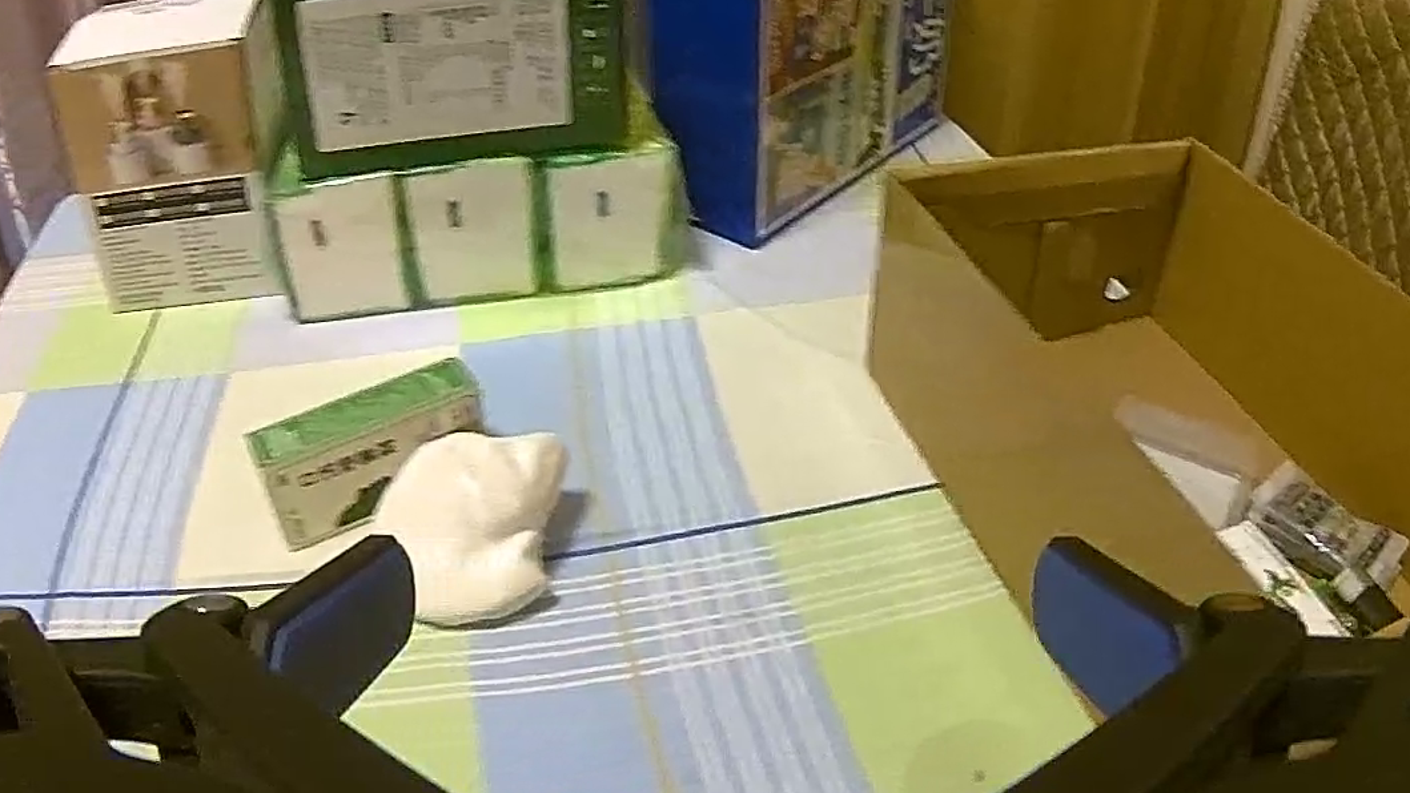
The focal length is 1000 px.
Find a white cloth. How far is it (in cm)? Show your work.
Pixel: (468, 503)
Edges: (469, 625), (473, 433)
Size in pixels = sqrt((473 - 469)**2 + (625 - 433)**2) = 192 px
Physical size ~ 8.5 cm
Depth = focal length * physical size / size in pixels = 1000 * 8.5 / 192 = 44.3 cm
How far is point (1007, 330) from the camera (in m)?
0.40
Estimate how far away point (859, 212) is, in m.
0.73
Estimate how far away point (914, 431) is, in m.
0.52
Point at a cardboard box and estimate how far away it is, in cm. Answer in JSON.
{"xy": [445, 11], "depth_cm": 51.8}
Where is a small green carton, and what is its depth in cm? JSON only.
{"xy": [326, 467], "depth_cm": 43.1}
